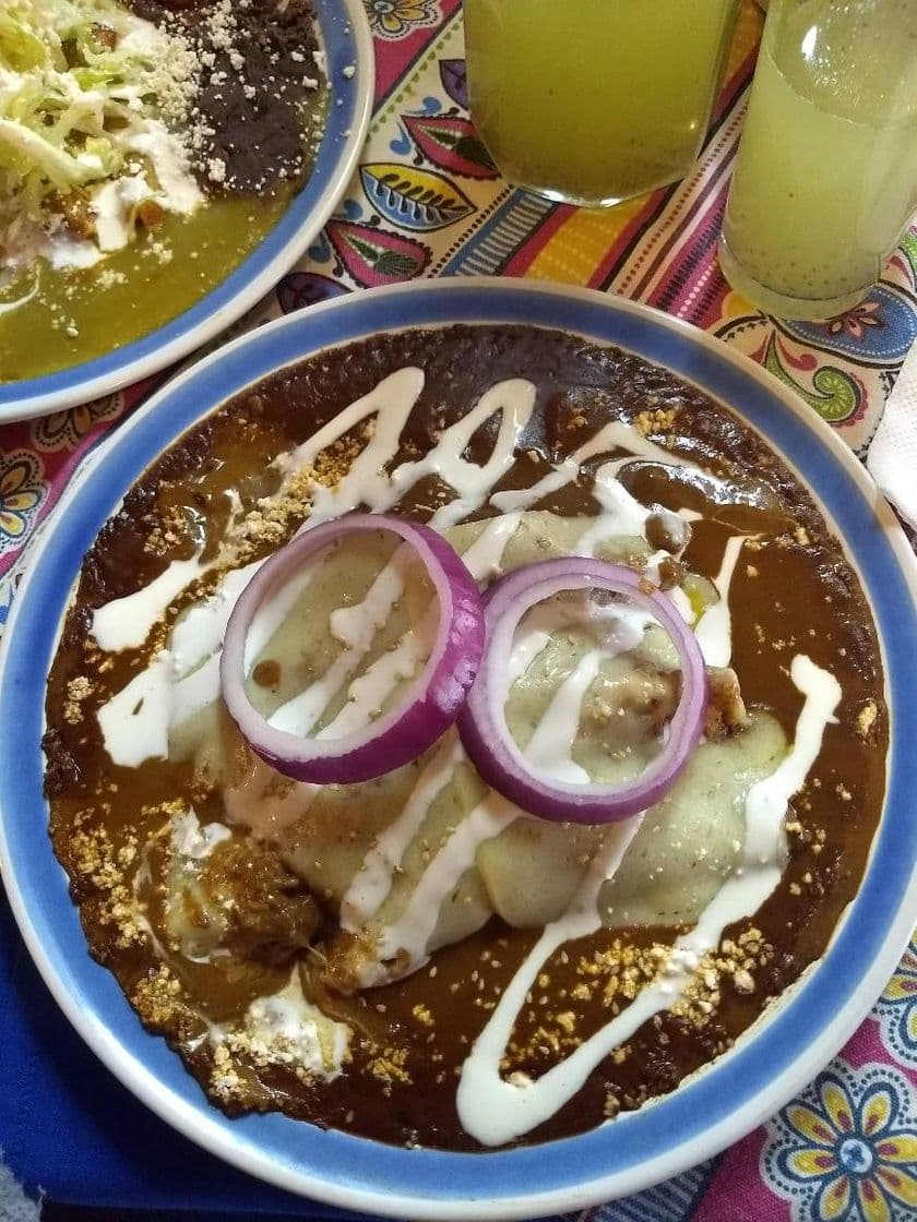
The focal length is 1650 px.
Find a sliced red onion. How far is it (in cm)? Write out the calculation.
Location: (418, 696)
Opposite edges: (269, 763), (460, 558)
Span in pixels = √((460 − 269)² + (763 − 558)²) = 280 px
Actual span ≈ 7.6 cm
Depth = focal length × actual span / span in pixels = 1650 × 7.6 / 280 = 44.8 cm
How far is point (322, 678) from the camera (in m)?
0.472
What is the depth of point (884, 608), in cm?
48.3
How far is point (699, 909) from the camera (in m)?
0.454
